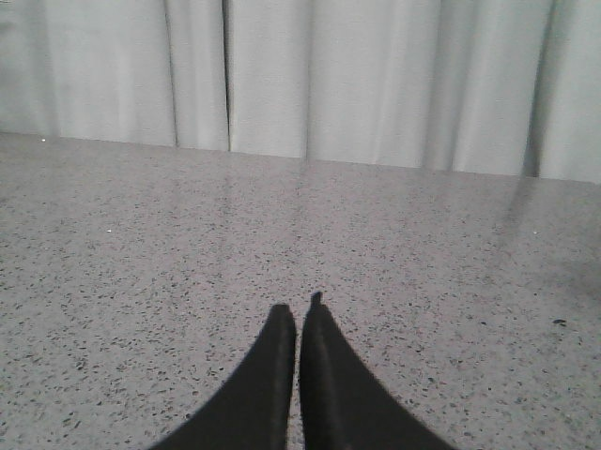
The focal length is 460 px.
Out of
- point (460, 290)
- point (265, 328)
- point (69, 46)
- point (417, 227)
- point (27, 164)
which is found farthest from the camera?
point (69, 46)

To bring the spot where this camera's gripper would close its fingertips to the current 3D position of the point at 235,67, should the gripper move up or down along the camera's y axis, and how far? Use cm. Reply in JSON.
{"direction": "up", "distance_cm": 20.8}

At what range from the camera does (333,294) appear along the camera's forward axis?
0.318 meters

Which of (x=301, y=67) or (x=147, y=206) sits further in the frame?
(x=301, y=67)

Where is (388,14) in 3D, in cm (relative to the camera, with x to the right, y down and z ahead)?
(10.3, -22.7, 55.2)

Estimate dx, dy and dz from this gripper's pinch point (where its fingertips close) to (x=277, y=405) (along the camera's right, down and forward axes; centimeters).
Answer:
(-0.3, -0.3, -4.5)

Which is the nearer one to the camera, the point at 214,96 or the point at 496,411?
the point at 496,411

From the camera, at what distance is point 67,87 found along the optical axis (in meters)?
0.607

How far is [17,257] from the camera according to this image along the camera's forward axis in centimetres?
33.9

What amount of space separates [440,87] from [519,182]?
0.159 metres

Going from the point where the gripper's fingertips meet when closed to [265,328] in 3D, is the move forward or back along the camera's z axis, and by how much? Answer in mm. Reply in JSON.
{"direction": "back", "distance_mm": 18}

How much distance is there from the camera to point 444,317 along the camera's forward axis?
0.302m

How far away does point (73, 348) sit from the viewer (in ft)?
0.828

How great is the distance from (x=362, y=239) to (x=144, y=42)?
37.0 centimetres

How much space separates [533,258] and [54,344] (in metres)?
0.359

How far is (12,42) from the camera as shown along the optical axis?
0.589 meters

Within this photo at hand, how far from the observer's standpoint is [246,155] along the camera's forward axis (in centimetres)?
62.4

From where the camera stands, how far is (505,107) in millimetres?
591

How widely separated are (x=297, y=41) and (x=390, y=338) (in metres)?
0.418

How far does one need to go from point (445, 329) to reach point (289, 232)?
0.164 m

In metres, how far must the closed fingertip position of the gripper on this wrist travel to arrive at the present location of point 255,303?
0.191

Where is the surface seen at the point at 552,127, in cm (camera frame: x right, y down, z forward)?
(32.8, -10.3, 61.0)

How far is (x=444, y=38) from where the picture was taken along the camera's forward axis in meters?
0.586

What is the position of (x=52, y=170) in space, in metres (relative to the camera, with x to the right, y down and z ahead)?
(-0.275, -0.040, 0.516)

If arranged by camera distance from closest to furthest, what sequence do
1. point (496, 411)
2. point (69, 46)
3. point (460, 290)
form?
point (496, 411) → point (460, 290) → point (69, 46)

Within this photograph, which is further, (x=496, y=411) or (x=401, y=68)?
(x=401, y=68)

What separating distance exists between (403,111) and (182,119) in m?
0.289
